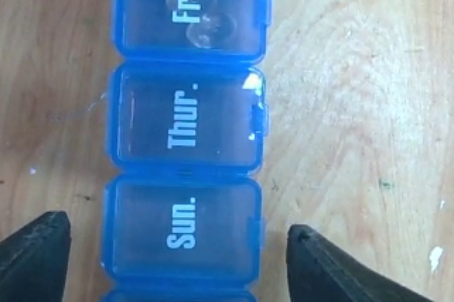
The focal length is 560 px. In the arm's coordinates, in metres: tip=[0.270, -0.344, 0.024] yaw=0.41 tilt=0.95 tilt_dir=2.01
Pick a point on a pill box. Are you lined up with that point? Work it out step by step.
Pill box: at (174, 230)
Spot straight below the gripper: (175, 230)
Offset right in the image ~ 0.000 m
Offset up in the image ~ 0.001 m
Image right, in the arm's axes = (cos(yaw), sin(yaw)) = (cos(0.41), sin(0.41)) = (0.917, 0.399)
Image up, in the arm's axes = (-sin(yaw), cos(yaw)) = (-0.399, 0.917)
Move = offset right * image right + offset up * image up = 0.000 * (0.917, 0.399) + 0.001 * (-0.399, 0.917) = (0.000, 0.001) m
Goal = tip + move = (0.270, -0.344) + (0.000, 0.001) = (0.270, -0.343) m
Distance to move = sqrt(0.000**2 + 0.001**2) = 0.001 m
Lined up (within 0.02 m)? 0.001 < 0.02, so yes
